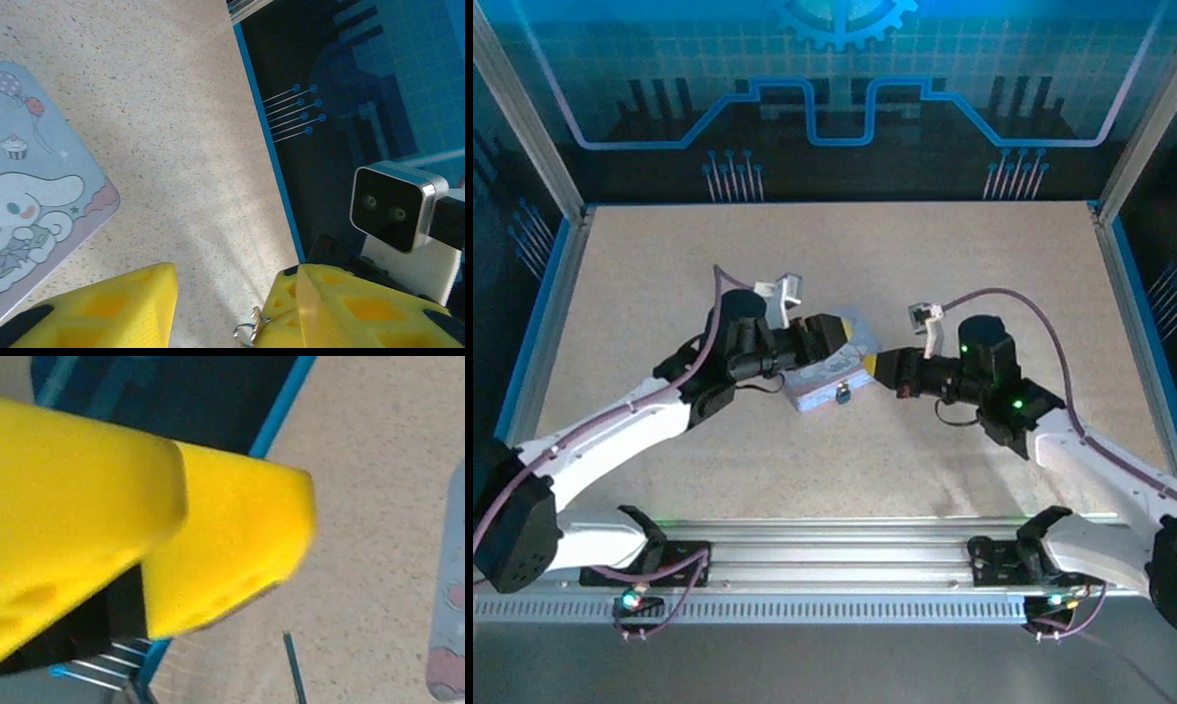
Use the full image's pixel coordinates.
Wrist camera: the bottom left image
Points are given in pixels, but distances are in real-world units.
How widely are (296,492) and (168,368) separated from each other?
64.3 cm

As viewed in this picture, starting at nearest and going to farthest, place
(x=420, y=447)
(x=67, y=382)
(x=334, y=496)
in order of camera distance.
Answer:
(x=420, y=447)
(x=334, y=496)
(x=67, y=382)

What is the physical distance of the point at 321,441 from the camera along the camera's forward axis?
0.599 meters

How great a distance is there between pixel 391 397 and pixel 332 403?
0.346 ft

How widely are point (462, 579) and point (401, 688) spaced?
129 millimetres

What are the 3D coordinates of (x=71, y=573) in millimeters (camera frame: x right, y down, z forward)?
(-23, 7, 89)

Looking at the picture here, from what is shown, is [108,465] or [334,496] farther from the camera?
[334,496]

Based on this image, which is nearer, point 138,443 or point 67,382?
point 138,443

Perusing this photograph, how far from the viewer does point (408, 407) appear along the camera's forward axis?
0.486 m

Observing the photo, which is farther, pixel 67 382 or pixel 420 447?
pixel 67 382

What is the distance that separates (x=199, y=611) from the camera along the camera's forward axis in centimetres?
15.1

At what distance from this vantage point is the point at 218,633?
609 millimetres

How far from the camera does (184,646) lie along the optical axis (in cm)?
66.8

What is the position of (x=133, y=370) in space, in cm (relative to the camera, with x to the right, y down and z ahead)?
(-11.5, -19.1, 72.3)

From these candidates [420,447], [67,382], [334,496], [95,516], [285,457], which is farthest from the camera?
[67,382]

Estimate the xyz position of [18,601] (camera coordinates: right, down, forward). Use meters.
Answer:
(-0.032, 0.011, 0.090)

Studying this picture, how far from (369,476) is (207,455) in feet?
1.219

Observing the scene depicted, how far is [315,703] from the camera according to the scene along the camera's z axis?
1.372ft

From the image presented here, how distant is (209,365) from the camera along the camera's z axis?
0.753 meters

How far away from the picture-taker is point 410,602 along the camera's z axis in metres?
0.379

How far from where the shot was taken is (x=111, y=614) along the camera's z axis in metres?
0.167

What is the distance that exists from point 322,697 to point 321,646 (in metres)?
0.044

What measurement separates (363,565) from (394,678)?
109mm
